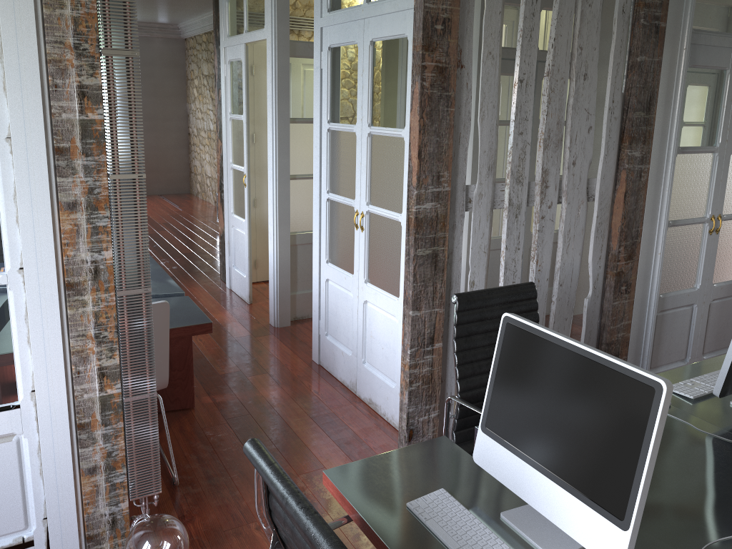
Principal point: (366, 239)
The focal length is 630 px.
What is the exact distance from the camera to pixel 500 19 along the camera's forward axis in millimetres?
2694

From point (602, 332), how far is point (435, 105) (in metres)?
1.69

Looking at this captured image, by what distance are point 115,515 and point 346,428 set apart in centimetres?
139

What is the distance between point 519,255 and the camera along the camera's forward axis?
3.02 m

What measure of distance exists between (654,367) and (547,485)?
2.62m

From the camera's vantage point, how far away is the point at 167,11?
9458 mm

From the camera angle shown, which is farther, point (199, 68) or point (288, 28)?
point (199, 68)

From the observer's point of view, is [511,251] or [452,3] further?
[511,251]

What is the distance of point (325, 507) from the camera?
2.78 metres

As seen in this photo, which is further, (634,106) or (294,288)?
(294,288)

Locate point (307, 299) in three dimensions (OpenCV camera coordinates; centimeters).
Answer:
(-47, 50, 516)

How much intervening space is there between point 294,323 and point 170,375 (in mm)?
1604

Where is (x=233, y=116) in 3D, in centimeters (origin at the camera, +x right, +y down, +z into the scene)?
(-114, -106, 544)

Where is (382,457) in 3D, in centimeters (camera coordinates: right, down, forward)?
(5, 64, 185)

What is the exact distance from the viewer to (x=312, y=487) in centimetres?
292

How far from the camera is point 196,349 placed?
451 cm

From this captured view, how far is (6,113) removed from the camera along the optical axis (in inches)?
76.3

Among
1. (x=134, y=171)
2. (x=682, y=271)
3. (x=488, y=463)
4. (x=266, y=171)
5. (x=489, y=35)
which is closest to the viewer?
(x=488, y=463)

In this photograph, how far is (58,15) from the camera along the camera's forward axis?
1.94 meters

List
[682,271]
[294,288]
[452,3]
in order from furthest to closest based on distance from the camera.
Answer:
[294,288] > [682,271] > [452,3]

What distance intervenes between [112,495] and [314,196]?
224 cm

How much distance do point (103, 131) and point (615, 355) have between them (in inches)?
111

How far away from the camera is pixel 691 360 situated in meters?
3.92
